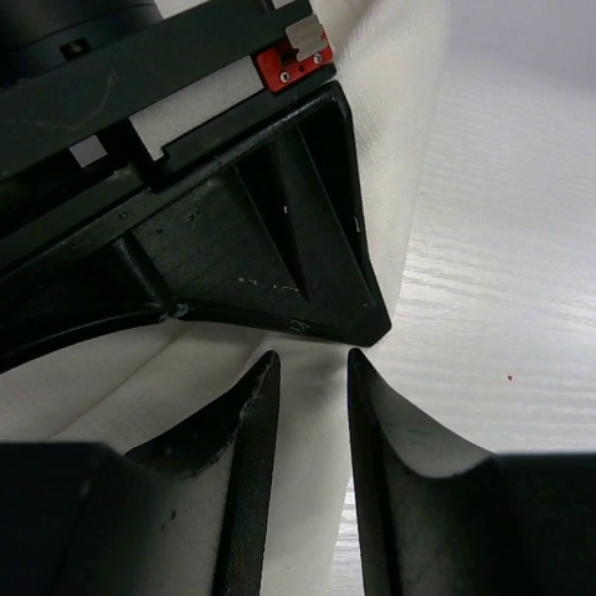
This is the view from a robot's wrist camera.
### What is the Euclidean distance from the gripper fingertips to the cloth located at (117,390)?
approx. 0.063 m

